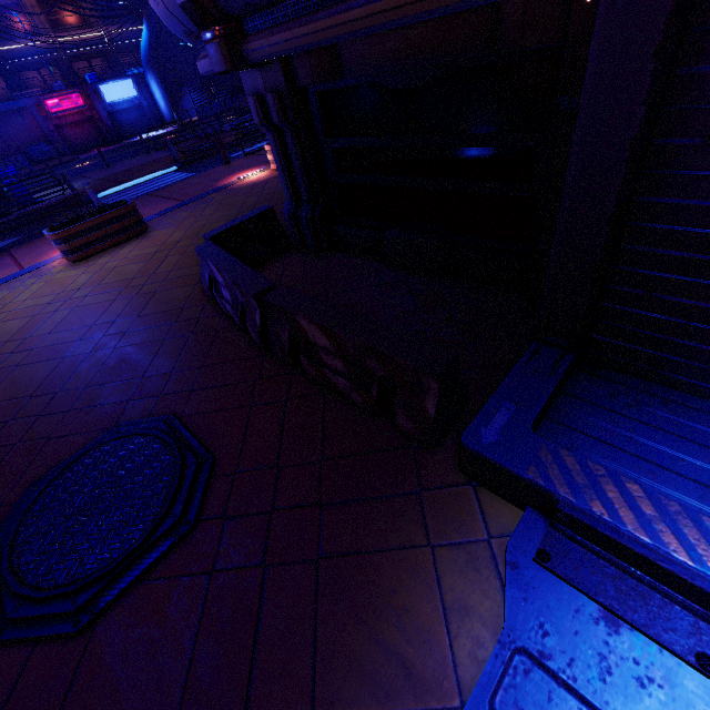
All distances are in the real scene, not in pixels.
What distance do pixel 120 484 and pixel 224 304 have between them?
2.95m

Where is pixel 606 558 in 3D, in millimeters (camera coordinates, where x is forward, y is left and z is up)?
(2314, -1638, -1327)

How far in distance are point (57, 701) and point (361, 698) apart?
2113 millimetres

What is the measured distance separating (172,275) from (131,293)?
2.83 ft

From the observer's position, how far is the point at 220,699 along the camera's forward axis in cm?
228

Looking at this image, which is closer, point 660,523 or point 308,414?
point 660,523

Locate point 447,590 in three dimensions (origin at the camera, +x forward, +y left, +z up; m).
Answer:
(2.49, -0.65, -1.65)

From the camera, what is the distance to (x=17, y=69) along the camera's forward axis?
34625 millimetres

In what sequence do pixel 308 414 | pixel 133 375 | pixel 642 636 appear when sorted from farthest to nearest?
pixel 133 375 > pixel 308 414 > pixel 642 636

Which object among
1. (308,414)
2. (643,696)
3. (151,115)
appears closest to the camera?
(643,696)

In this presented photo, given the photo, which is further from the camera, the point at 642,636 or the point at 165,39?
the point at 165,39

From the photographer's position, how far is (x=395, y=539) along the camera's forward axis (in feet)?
9.20

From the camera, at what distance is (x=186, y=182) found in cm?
1445

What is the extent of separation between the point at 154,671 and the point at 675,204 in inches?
188

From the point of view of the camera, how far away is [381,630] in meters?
2.39

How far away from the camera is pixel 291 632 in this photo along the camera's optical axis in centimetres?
248

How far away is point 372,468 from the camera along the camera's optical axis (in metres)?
3.30

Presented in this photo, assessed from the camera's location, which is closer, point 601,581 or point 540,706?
point 540,706

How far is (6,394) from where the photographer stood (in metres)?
5.36

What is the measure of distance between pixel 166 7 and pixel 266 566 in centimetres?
721

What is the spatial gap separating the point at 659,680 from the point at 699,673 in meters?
0.20

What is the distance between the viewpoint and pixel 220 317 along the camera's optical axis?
5879 millimetres

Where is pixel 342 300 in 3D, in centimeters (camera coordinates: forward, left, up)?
(559, 20, 86)
